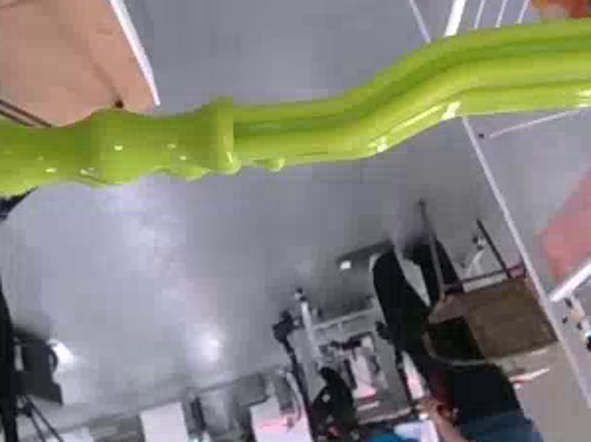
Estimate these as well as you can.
**Depth-wise, which is further back, the point at (40,0) or the point at (117,101)? Tell me briefly.**
I'd go with the point at (117,101).

**Depth-wise, which is further back, the point at (542,6) or the point at (22,40)? Tell me briefly.**
I'd go with the point at (22,40).

**Next, the distance between the point at (22,40) and the point at (542,6). Tell me briefly.**
~1.07 m

**The point at (40,0) from the point at (117,101), distance? Tell me briefly.**
Looks like 0.38 m.

